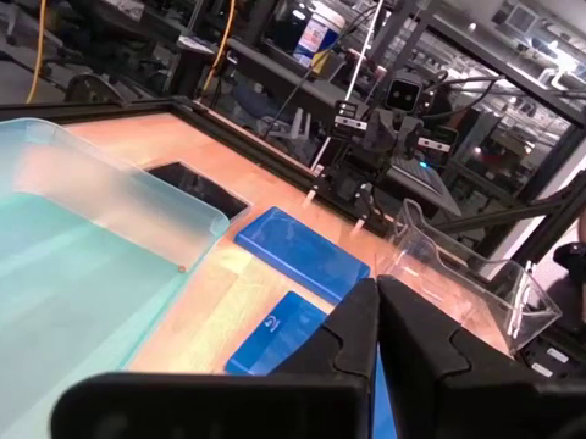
depth to the point at [29, 138] ... 0.362 m
line length the point at [56, 27] to the point at [100, 339] ... 3.527 m
the point at [385, 234]–the point at [29, 138] distance ... 0.586 m
the point at [385, 234] distance to camera ... 0.769 m
